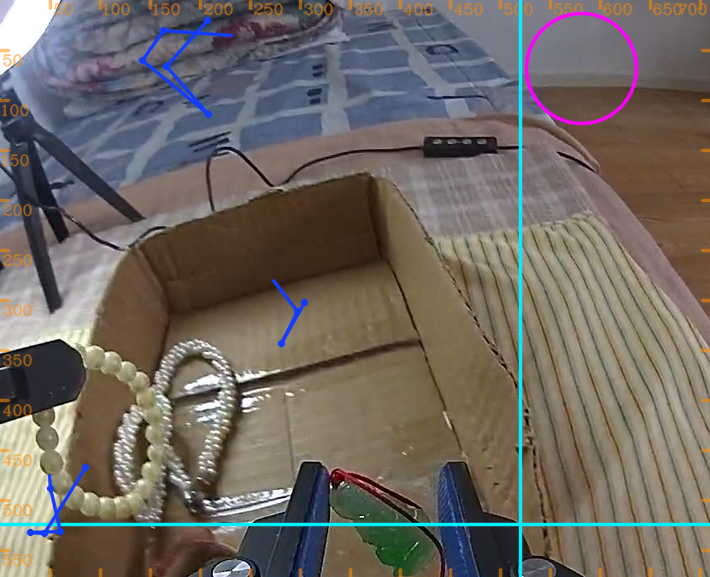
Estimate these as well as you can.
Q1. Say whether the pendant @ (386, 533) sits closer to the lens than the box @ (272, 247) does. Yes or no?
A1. Yes.

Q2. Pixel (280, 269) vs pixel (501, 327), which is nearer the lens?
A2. Pixel (501, 327).

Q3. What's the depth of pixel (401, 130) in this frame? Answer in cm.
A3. 51.0 centimetres.

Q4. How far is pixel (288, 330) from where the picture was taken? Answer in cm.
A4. 29.0 centimetres.

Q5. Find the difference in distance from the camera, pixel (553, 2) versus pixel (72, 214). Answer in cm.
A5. 79.6 centimetres.

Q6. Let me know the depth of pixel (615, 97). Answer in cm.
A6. 140.0 centimetres.

